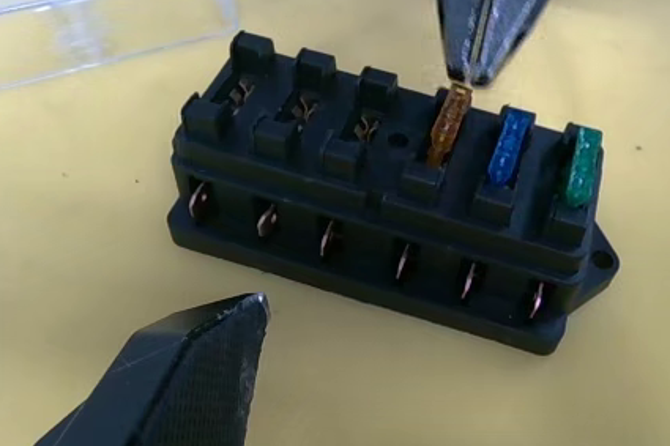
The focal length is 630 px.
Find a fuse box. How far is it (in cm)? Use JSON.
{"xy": [391, 227], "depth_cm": 13.2}
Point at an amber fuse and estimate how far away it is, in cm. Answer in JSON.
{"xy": [450, 126], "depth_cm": 13.3}
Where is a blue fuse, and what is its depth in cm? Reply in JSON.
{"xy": [508, 145], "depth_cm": 13.2}
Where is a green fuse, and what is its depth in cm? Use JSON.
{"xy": [579, 166], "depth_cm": 13.0}
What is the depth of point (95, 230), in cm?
15.0
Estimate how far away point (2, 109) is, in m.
0.167
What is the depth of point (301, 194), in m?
0.134
